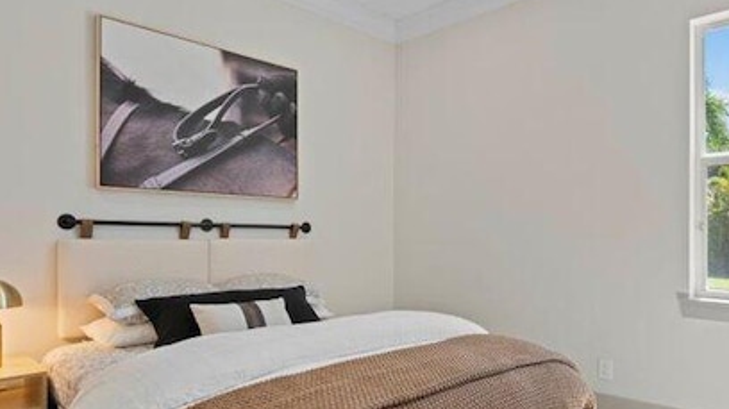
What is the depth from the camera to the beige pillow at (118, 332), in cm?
253.9
